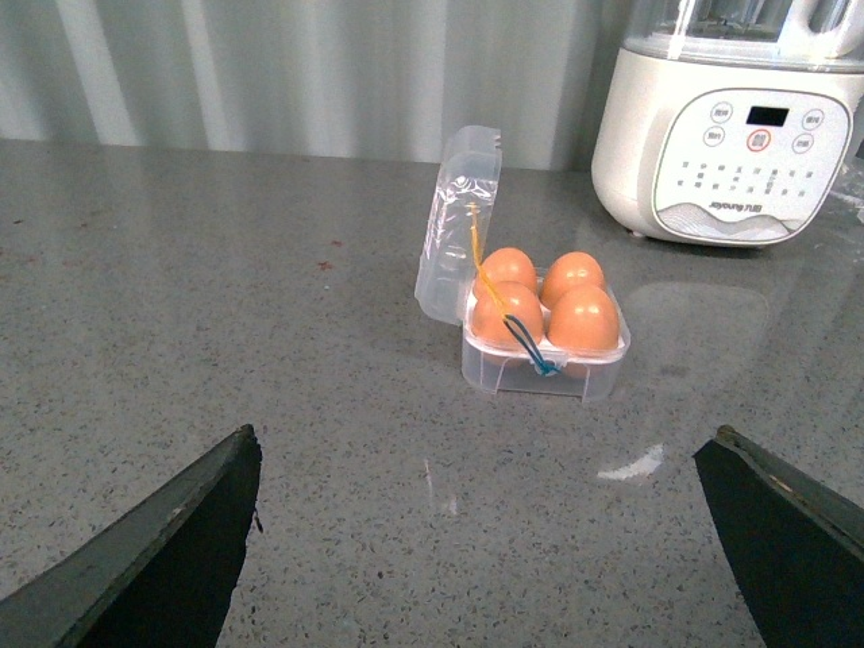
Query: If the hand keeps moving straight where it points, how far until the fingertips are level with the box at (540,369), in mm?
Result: 176
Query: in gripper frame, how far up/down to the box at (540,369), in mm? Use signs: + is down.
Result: 101
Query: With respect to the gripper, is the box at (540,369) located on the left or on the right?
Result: right
